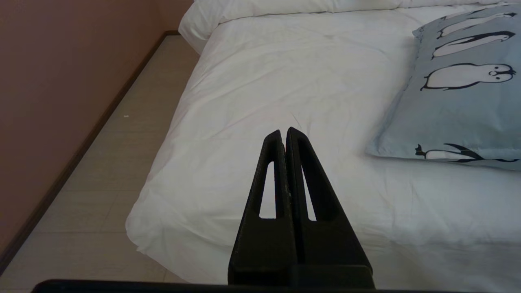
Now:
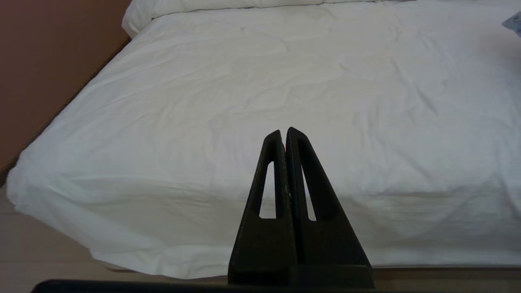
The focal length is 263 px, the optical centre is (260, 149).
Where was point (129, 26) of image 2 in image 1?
[190, 31]
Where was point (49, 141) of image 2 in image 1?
[179, 173]
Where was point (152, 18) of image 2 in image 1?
[219, 24]
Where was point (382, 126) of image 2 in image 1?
out of view
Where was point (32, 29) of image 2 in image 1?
[77, 34]
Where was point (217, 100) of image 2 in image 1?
[351, 121]
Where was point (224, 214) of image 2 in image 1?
[392, 258]
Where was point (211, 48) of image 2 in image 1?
[307, 58]
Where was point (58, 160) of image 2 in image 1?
[198, 197]
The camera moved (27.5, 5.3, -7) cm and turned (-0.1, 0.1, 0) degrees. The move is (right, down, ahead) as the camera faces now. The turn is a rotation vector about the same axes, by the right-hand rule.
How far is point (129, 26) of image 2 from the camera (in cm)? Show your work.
In image 1: (190, 31)
Lens distortion: small
Without the rotation = (190, 31) rotated by (0.1, -0.1, 0) degrees = (189, 30)
Parallax in x = 189 - 129 = 60 px
Pixels from centre = 189 - 260 = -71 px
Depth = (focal length * move right - pixels from centre * move ahead) / parallax = (263 * 27.5 - (-71) * (-7)) / 60 = (7232.5 - 497) / 60 = 6735.5 / 60 = 112.3 cm
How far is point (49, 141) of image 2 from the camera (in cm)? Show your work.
In image 1: (179, 173)
Lens distortion: small
Without the rotation = (179, 173) rotated by (0.1, -0.1, 0) degrees = (179, 173)
Parallax in x = 179 - 49 = 130 px
Pixels from centre = 179 - 260 = -81 px
Depth = (focal length * move right - pixels from centre * move ahead) / parallax = (263 * 27.5 - (-81) * (-7)) / 130 = (7232.5 - 567) / 130 = 6665.5 / 130 = 51.3 cm
